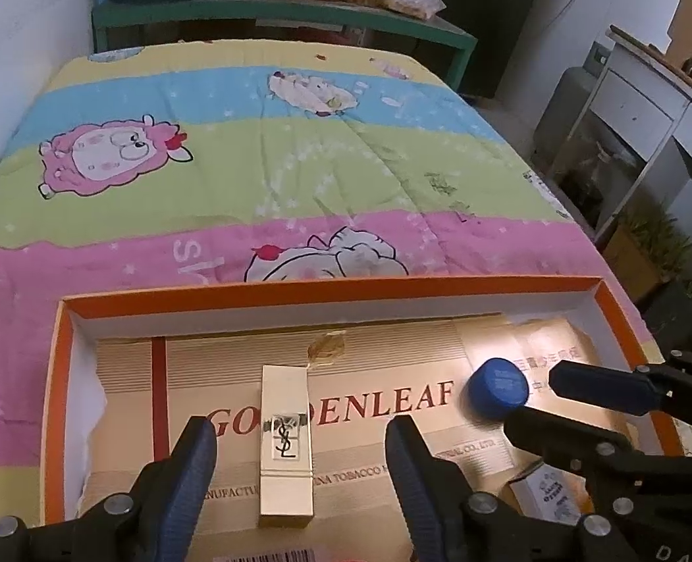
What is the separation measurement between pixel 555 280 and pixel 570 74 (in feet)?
5.314

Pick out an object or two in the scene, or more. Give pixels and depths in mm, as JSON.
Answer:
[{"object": "orange-rimmed tray", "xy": [58, 387], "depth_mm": 114}, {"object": "striped quilt", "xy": [243, 170], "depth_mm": 258}, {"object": "gold box", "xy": [286, 447], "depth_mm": 128}]

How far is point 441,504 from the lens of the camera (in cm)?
7.6

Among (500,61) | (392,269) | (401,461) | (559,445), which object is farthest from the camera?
(500,61)

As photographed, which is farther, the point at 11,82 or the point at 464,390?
the point at 11,82

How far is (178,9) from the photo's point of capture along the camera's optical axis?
57.3 cm

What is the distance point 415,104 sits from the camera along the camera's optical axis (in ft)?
1.342

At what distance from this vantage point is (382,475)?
5.77 inches

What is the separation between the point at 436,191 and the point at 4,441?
309 millimetres

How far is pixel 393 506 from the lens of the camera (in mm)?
138

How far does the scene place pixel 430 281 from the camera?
0.184m

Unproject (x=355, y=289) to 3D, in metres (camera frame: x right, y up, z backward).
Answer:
(0.004, -0.004, -0.174)

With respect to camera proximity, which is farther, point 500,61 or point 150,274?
point 500,61

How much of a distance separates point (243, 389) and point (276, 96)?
0.289m

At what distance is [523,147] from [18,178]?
196.9 cm

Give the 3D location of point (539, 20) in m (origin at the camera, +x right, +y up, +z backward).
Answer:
(1.066, 1.407, -1.653)

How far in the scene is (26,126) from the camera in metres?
0.261

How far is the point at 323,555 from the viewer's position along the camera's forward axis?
0.392 feet
